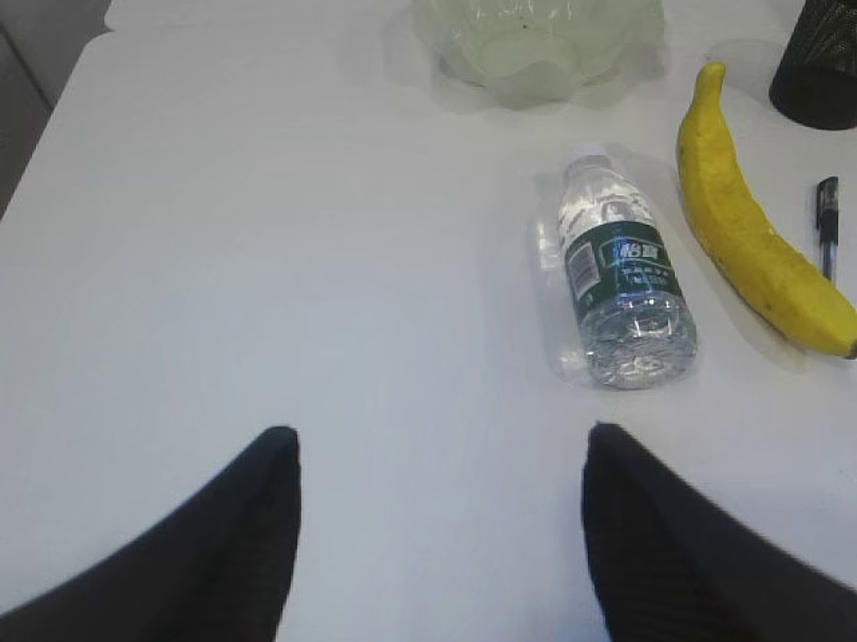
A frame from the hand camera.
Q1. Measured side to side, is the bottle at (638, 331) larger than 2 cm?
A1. Yes.

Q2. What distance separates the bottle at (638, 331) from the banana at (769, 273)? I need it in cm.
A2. 10.5 cm.

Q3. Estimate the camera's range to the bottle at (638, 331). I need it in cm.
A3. 34.5 cm.

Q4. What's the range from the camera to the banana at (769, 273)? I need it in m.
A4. 0.389 m.

